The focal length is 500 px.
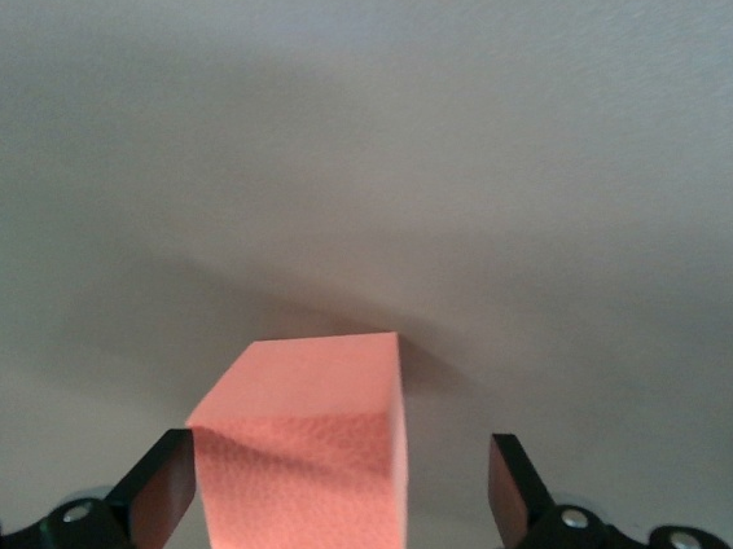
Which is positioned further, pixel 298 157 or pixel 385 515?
pixel 298 157

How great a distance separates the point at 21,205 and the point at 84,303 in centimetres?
4.5

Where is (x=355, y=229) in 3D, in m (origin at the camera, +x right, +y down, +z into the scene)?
(-0.004, -0.016, 0.181)

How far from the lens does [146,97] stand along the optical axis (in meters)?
0.17

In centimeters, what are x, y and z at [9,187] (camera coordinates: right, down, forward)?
(-13.6, -3.3, 19.1)

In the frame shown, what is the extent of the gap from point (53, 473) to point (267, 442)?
18.0 cm

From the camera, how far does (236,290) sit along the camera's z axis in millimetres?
197

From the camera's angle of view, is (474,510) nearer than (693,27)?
No

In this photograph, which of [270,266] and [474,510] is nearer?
[270,266]

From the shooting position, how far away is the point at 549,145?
0.528ft

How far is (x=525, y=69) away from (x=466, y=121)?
23mm

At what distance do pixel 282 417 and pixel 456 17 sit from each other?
0.418 ft

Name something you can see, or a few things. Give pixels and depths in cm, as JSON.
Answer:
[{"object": "orange cube", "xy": [306, 457], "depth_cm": 13.9}]

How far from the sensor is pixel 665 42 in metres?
0.14

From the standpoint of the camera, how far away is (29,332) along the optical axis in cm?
21.8

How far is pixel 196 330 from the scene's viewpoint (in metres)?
0.21

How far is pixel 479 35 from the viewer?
151mm

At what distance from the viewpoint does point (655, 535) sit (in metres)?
0.10
